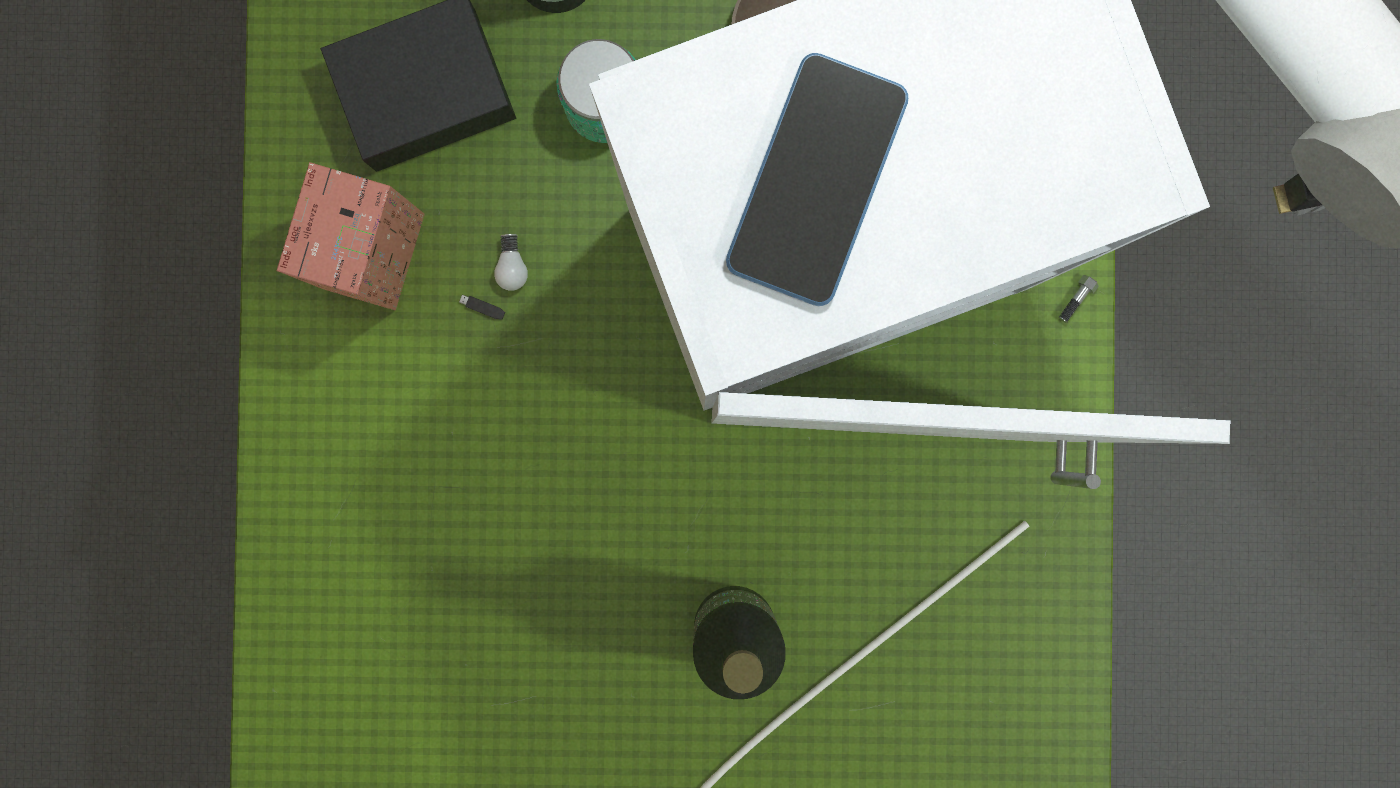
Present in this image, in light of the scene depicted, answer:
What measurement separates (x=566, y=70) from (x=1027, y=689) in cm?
70.5

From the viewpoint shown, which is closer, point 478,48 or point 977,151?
point 977,151

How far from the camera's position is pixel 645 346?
1.531 m

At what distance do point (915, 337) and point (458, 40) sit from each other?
0.500 meters

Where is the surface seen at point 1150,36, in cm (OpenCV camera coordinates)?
(61.5, -48.8, 223.3)

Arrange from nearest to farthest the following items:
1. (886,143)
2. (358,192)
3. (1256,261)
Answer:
1. (886,143)
2. (358,192)
3. (1256,261)

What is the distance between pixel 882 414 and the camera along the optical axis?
0.980 meters

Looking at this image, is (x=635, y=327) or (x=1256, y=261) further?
(x=1256, y=261)

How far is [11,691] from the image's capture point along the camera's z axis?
220.9 centimetres

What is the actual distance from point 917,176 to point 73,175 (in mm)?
1595

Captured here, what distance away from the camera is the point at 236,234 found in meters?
2.226

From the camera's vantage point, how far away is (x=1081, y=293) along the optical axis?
1519mm

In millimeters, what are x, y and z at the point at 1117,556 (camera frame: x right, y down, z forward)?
(565, 220, 2214)

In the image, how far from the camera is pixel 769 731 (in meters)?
1.515

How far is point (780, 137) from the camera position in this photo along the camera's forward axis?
97.7 cm

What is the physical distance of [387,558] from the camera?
5.005 feet

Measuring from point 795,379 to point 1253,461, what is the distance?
0.960m
